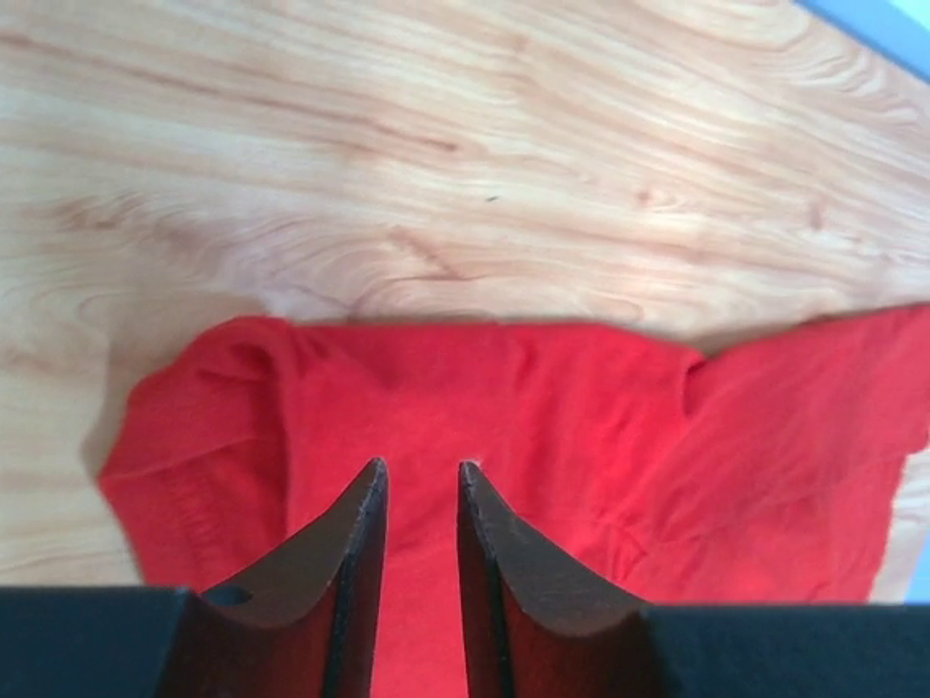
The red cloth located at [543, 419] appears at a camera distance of 10.6 in.
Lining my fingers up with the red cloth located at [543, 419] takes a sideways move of 2.0 in right.
